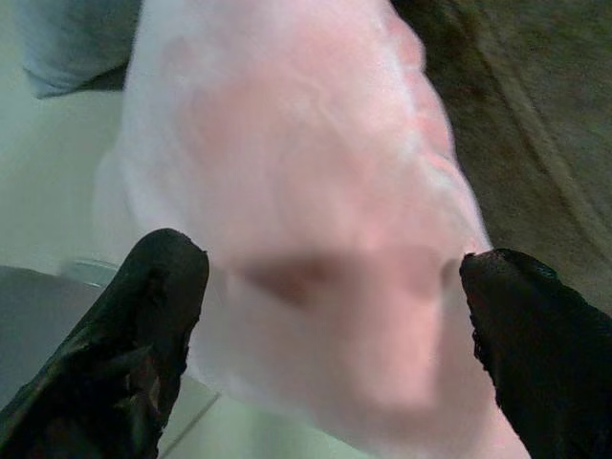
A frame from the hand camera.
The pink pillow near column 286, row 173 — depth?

119 mm.

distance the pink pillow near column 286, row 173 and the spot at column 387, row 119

37 mm.

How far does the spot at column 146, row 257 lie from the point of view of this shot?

81 mm.

